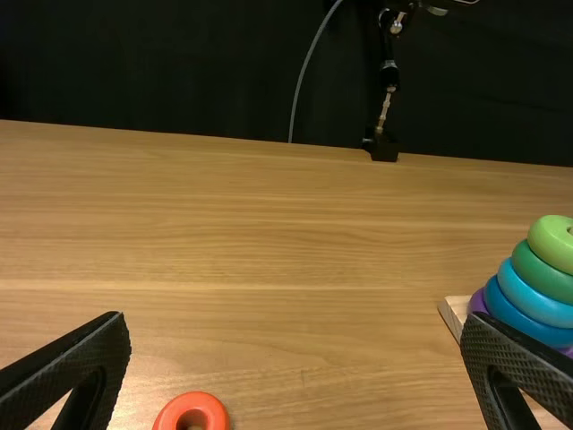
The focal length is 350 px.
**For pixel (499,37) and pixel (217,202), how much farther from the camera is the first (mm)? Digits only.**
234

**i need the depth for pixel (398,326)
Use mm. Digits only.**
299

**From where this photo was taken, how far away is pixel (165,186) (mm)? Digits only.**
439

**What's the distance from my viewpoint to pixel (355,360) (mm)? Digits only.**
265

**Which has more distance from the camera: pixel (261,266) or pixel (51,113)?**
pixel (51,113)

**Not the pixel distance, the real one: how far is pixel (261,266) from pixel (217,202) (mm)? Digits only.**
121

